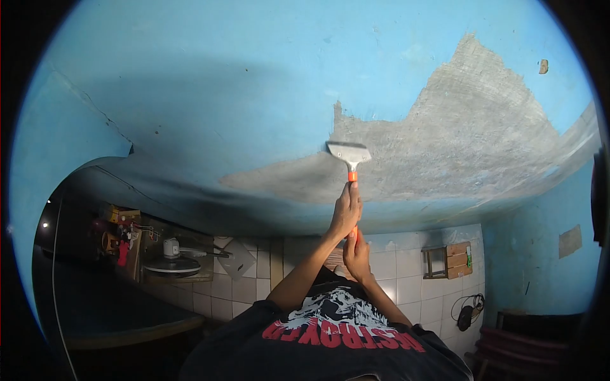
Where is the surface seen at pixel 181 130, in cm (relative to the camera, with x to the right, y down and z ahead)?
(-29.0, -15.1, 36.0)

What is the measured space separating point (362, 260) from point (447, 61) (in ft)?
1.55

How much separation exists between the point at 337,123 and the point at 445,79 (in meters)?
0.24

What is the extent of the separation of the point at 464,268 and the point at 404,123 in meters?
1.58

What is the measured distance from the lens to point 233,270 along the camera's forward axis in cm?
184.6

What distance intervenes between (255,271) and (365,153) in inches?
70.31

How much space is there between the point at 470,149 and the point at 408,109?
29.7cm

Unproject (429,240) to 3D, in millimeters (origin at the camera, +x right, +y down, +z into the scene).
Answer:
(1292, 464, 1762)

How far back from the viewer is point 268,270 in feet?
6.14

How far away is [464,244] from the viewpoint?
4.183ft

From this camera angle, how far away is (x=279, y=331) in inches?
9.70

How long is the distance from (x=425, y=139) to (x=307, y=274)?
0.44 meters

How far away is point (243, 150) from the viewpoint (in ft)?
1.55

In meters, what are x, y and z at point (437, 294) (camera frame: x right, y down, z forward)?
(1.386, 1.056, 1.567)

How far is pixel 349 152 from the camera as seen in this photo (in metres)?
0.44

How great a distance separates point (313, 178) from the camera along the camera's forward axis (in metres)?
0.65

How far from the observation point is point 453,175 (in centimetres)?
58.8

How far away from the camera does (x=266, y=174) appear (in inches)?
24.09
